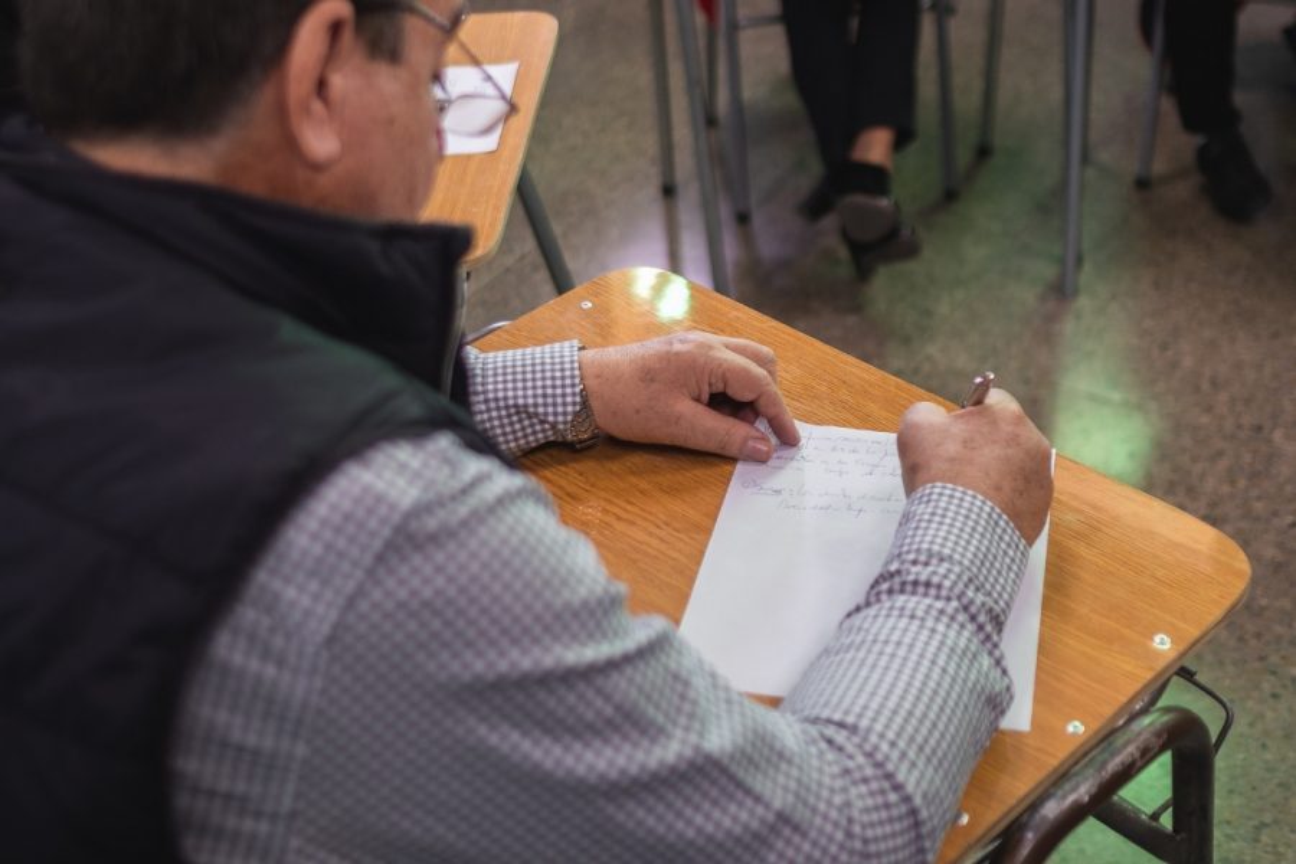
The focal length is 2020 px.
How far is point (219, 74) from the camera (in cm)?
111.5
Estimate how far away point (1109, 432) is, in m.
2.51
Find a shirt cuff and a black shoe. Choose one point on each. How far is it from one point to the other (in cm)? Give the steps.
Shirt cuff: pixel (958, 547), depth ≈ 131.5 cm
Black shoe: pixel (1233, 176), depth ≈ 290.0 cm
Offset across the image ≈ 77.6 cm
Depth offset = 290.0 - 131.5 = 158.5 cm
Distance = sqrt(offset across the image^2 + depth offset^2) = sqrt(77.6^2 + 158.5^2) = 176.5 cm
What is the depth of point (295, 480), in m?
1.05
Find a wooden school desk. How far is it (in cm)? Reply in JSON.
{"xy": [501, 167], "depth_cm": 192.1}
